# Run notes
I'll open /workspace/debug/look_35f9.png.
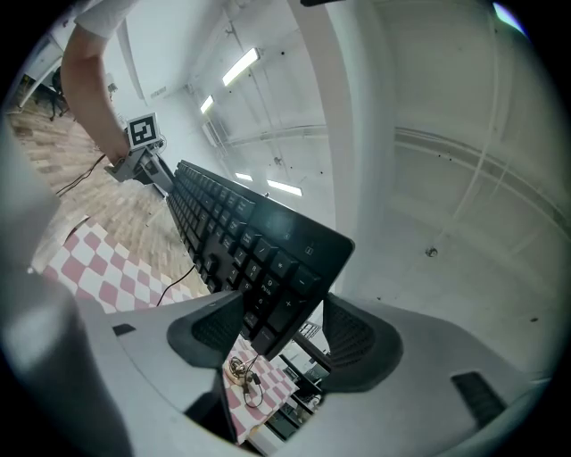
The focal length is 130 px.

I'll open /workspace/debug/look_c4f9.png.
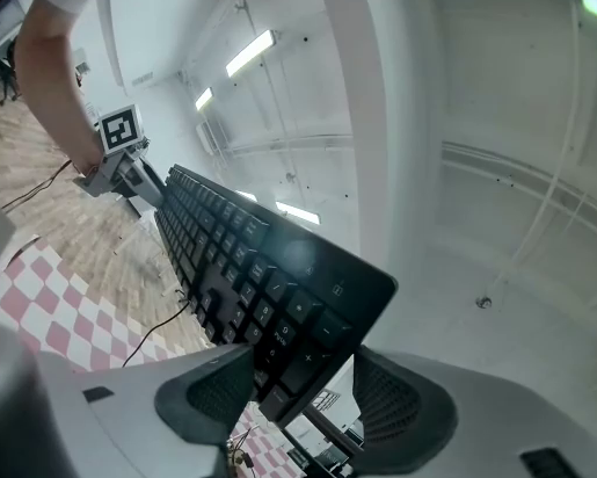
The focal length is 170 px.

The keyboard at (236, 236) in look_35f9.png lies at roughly 0.12 m from the camera.
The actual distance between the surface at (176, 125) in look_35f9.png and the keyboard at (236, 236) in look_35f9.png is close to 6.52 m.
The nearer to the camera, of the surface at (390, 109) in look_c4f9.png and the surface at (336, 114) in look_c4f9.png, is the surface at (390, 109) in look_c4f9.png.
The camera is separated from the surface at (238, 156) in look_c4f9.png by 5.10 m.
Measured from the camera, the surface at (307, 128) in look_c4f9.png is 2.73 m away.
